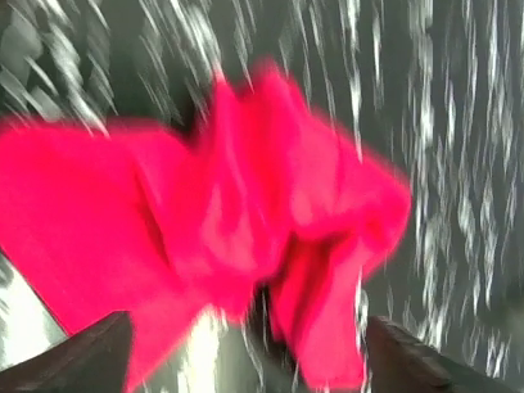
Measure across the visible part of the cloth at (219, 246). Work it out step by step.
Actual size ≈ 30.0 cm
Opposite edges: (32, 287), (410, 205)
Size in the image = √((410 − 32)² + (287 − 205)²) = 387 px
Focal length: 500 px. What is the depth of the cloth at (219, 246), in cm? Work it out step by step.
Depth = focal length × actual size / size in the image = 500 × 30.0 / 387 = 38.8 cm
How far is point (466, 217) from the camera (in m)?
0.660
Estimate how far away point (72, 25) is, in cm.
35.6
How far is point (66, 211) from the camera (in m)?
0.347
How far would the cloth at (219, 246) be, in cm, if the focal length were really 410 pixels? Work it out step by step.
Depth = focal length × actual size / size in the image = 410 × 30.0 / 387 = 31.8 cm
